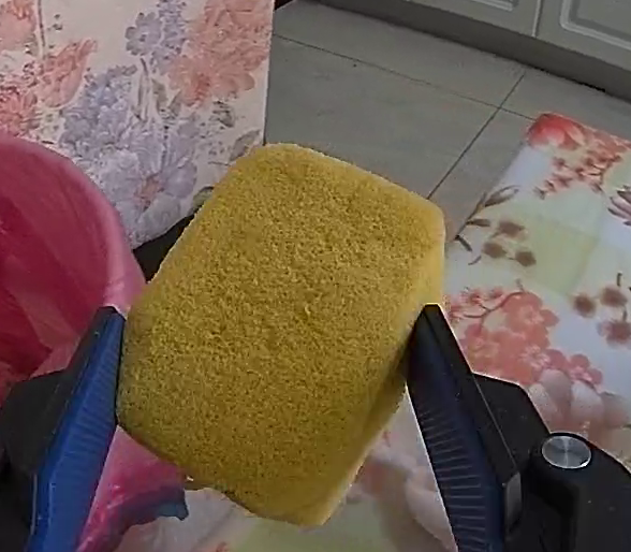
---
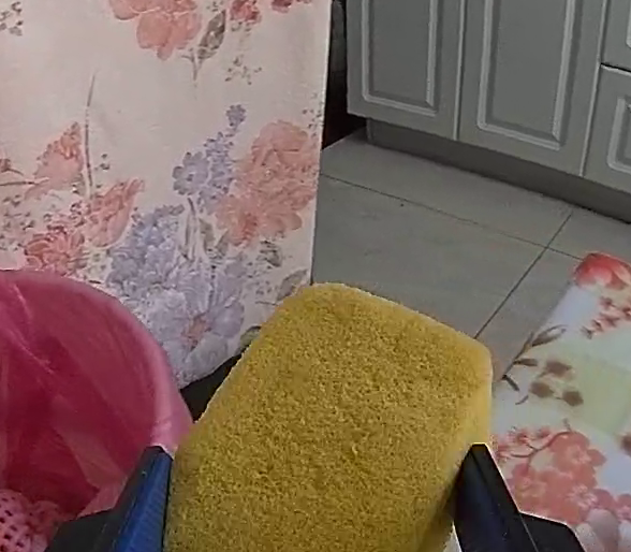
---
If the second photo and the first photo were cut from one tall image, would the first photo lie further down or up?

down

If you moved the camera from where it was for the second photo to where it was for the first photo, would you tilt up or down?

down

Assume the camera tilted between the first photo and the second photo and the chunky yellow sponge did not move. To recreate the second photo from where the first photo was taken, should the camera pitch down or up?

up

